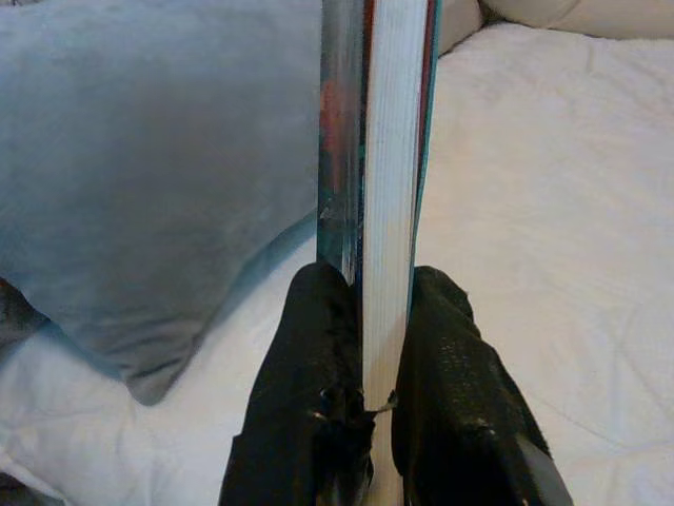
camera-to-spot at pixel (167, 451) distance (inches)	10.6
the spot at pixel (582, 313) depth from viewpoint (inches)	12.5
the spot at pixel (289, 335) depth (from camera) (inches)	2.7
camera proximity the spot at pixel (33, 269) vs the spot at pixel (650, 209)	spot at pixel (33, 269)
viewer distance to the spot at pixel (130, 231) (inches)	9.7
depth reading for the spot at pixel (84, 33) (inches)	10.0
